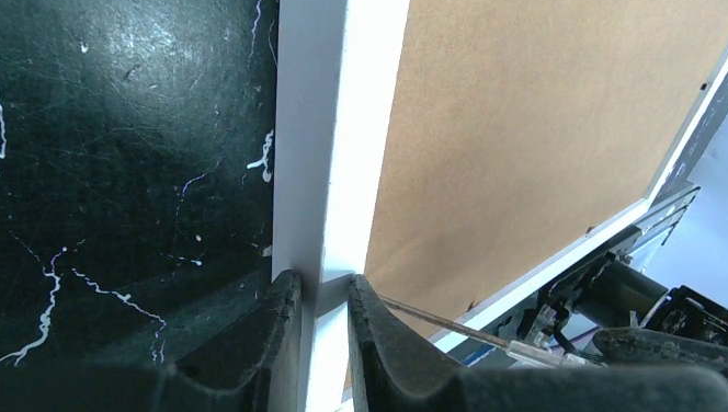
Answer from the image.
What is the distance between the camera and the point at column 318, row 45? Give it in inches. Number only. 4.2
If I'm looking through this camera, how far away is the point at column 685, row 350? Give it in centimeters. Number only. 13.4
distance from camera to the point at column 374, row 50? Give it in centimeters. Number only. 10.8
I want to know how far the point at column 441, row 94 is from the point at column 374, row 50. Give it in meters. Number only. 0.039
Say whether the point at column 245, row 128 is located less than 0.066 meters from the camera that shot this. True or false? false
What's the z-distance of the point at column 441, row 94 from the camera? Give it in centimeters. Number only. 14.1
